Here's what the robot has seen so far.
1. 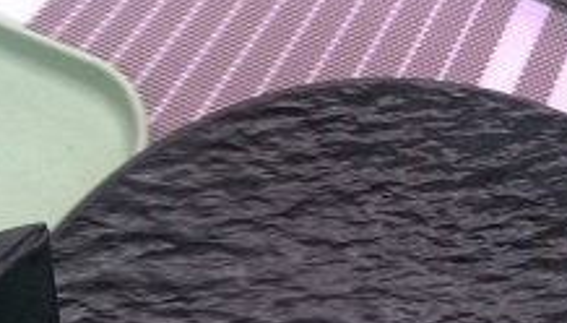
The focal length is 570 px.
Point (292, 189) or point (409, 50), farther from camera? The more distant is point (409, 50).
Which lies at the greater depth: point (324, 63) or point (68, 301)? It would be point (324, 63).
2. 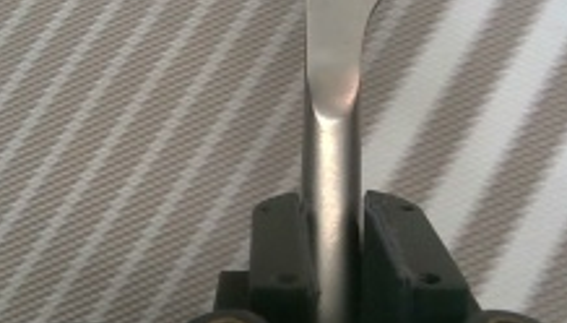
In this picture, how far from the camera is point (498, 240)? Around 14.5 cm.
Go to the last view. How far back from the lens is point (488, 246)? It's roughly 14.5 cm from the lens.
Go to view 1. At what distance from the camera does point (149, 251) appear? I'd estimate 14.4 cm.
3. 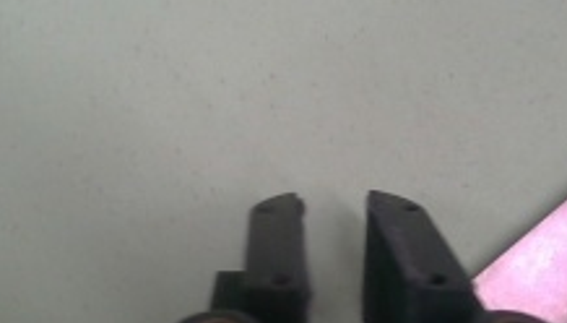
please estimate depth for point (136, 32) I'd estimate 13.4 cm.
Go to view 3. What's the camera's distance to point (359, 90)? That's 12.7 cm.
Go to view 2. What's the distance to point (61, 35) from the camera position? Estimated at 17.5 cm.
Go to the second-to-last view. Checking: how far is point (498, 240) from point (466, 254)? It comes to 0.9 cm.
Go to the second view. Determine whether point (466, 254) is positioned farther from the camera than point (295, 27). no
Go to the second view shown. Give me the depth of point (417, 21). The depth is 16.5 cm.
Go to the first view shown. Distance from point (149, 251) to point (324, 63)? They're about 9.0 cm apart.
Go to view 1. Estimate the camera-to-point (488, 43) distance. Roughly 19.8 cm from the viewpoint.
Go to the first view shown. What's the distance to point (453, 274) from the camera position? About 14.5 cm.
